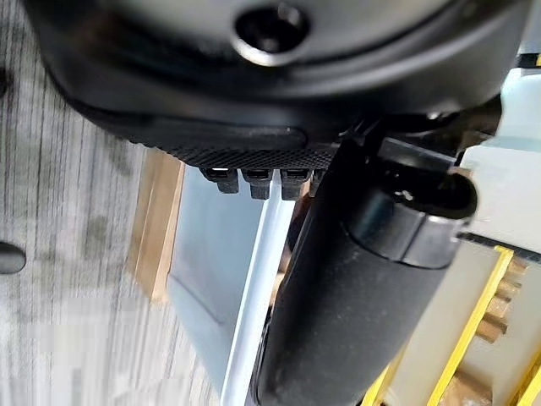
Is the distance from the camera to the surface at (82, 346) greater than the distance to the surface at (25, 39)? Reply YES or NO.
=> YES.
I want to know how far the surface at (305, 228) is from the camera. (in centimetres) Round it. Use a full sentence.
=> The distance from the camera to the surface at (305, 228) is 9 centimetres.
Looking at this photo, would you say the surface at (139, 297) is nearer to the camera than the surface at (301, 392)? Reply YES or NO.
=> NO.
What depth does the camera see the surface at (189, 134) at? (in centimetres) Round it. Use a full sentence.
=> Along the camera's viewing axis, the surface at (189, 134) is 6 centimetres out.
